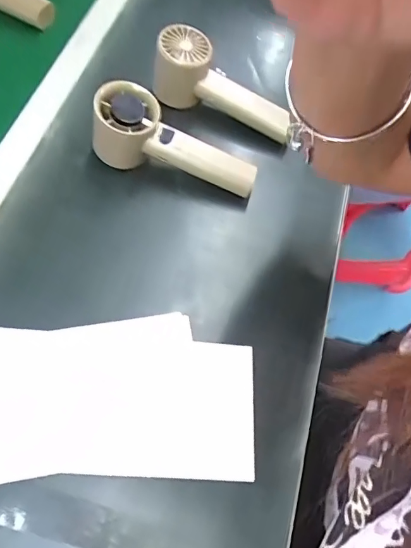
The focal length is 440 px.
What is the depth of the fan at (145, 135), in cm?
41.3
